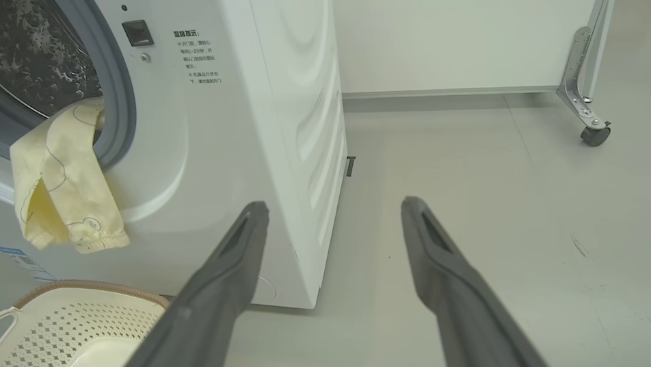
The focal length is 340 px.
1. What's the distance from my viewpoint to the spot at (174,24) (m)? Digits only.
0.25
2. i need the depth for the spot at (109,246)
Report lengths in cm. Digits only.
45
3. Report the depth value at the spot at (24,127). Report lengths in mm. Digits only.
456
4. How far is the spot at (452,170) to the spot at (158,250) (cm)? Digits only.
59
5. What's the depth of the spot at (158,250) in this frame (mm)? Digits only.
487
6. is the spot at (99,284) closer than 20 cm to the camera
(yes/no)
No.
